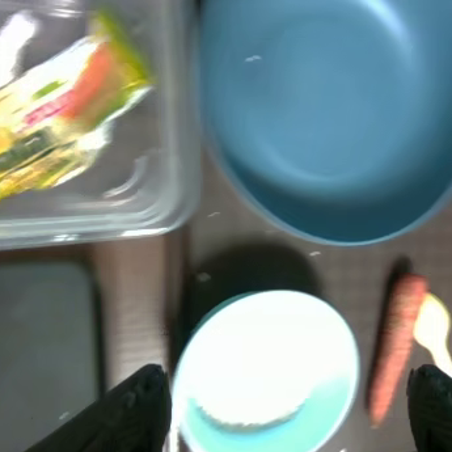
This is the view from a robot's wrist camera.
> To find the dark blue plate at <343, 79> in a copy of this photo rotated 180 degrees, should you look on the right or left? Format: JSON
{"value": "left"}
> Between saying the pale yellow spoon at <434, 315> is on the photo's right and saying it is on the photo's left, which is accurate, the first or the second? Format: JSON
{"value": "the first"}
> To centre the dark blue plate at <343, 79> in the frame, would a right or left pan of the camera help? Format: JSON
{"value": "right"}
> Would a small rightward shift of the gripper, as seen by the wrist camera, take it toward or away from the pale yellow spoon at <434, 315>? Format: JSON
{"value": "toward"}
